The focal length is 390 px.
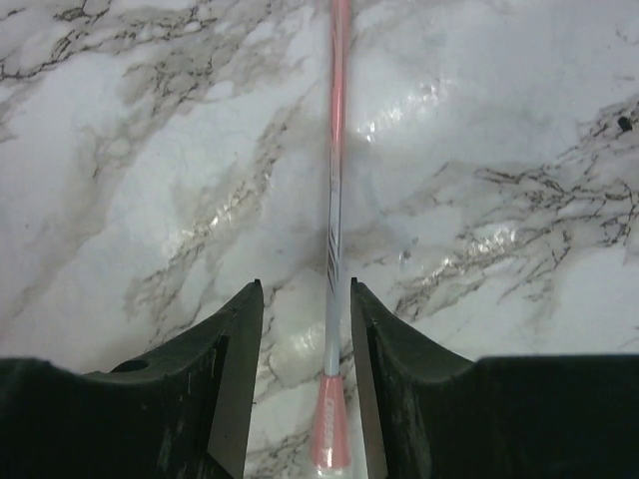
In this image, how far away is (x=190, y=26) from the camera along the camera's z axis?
169 mm

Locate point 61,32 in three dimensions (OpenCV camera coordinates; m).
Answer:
(-0.115, -0.093, 0.171)

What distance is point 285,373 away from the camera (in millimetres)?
200

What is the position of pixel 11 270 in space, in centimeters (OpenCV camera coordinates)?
(-15.6, 1.5, 19.4)

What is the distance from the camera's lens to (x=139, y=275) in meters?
0.193

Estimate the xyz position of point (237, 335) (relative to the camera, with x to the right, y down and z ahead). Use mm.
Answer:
(-22, 25, 103)

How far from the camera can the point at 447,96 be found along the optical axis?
0.171 meters

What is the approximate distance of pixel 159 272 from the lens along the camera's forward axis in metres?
0.192

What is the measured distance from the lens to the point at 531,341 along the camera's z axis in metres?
0.192

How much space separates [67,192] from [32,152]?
2.4 centimetres

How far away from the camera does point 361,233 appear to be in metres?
0.184

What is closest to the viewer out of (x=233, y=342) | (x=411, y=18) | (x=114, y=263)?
(x=233, y=342)

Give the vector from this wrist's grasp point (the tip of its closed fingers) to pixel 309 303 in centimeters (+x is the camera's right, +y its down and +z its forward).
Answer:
(0.0, 1.1, 4.3)

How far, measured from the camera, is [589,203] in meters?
0.178

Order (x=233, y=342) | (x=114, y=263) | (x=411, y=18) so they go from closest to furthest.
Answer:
(x=233, y=342) < (x=411, y=18) < (x=114, y=263)

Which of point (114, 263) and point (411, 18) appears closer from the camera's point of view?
point (411, 18)

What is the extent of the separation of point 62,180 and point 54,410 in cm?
18.1

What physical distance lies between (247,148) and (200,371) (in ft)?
0.409

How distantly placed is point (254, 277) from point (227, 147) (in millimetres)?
63

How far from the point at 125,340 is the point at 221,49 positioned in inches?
5.89

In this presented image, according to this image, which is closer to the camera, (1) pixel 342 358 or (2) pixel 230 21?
(2) pixel 230 21

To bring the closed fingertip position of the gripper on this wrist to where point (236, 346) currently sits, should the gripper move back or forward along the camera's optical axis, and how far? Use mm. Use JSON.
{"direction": "back", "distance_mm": 47}

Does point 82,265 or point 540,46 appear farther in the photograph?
point 82,265

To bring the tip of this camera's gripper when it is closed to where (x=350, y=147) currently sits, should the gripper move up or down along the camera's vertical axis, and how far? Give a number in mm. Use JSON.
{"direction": "up", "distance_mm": 62}

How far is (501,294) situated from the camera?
188 millimetres

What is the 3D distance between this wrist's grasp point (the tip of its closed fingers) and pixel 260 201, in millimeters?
56

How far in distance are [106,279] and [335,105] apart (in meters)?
0.140
